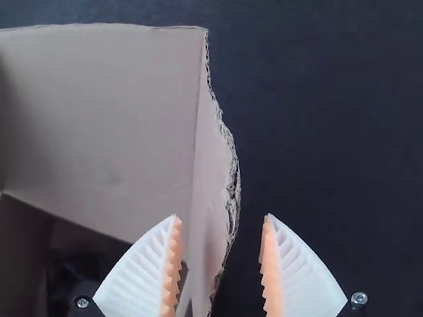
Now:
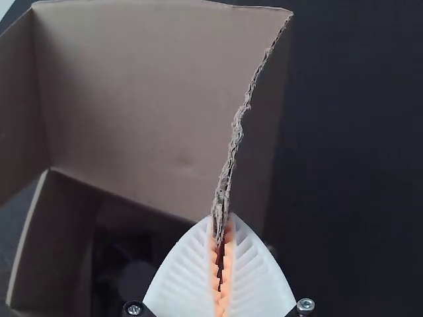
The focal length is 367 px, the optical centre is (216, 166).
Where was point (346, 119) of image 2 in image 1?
[287, 135]
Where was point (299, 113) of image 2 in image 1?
[238, 131]
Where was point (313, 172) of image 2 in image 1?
[254, 190]
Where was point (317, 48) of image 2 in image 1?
[258, 65]
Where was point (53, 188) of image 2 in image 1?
[6, 212]
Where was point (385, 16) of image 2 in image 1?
[332, 27]
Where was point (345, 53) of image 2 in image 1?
[287, 67]
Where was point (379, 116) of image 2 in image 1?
[322, 129]
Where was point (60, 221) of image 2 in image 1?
[15, 244]
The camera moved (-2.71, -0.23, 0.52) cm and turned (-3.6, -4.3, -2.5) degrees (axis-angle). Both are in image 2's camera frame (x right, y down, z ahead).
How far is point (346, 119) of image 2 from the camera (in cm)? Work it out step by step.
Same point in image 1: (287, 135)
Lens distortion: too large to triangulate
Depth ≈ 30.1 cm
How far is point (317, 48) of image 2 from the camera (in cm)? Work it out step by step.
Same point in image 1: (258, 65)
Lens distortion: too large to triangulate
Depth ≈ 32.9 cm
